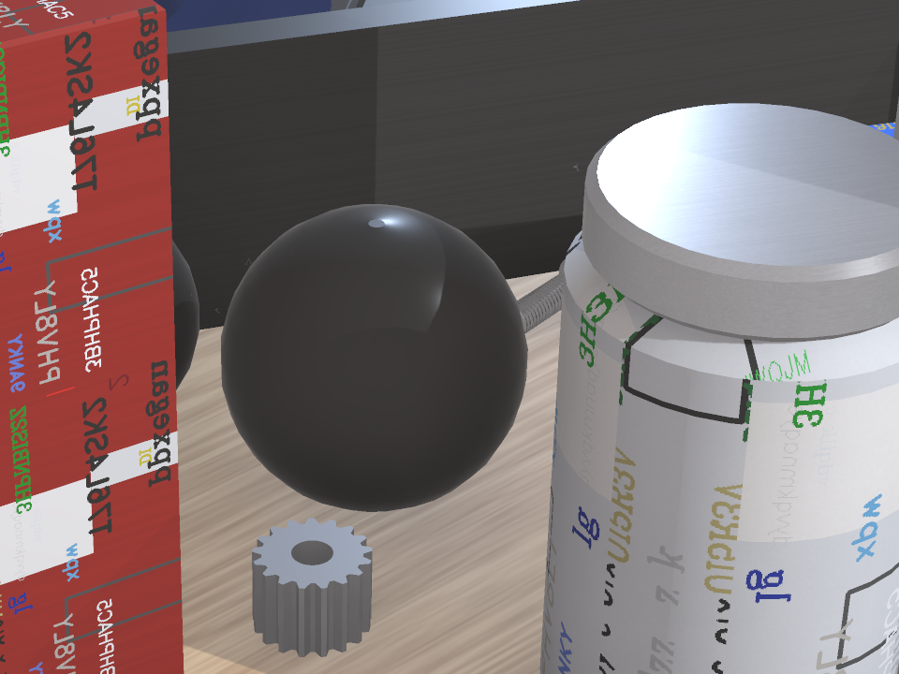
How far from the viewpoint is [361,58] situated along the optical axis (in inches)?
25.06

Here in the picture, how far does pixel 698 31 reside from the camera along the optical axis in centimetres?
66.7

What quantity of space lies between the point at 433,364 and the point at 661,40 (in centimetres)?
14.5

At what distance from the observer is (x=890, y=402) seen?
0.471m

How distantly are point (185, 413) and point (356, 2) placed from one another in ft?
0.700

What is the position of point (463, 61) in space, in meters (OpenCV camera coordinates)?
(0.003, -0.066, 0.647)

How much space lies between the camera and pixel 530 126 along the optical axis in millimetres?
663

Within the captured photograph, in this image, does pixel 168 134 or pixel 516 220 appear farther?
pixel 516 220

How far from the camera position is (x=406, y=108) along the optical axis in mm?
648

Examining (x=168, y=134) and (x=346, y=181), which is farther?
(x=346, y=181)

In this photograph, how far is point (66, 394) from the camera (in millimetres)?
460

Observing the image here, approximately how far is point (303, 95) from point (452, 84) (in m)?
0.038

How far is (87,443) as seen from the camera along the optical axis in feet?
1.534

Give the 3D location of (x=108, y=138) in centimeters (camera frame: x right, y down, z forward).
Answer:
(-5.6, -3.2, 44.1)

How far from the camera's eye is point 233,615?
1.843 feet

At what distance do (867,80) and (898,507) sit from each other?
228 millimetres

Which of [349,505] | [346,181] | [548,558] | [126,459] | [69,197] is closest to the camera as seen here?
[69,197]
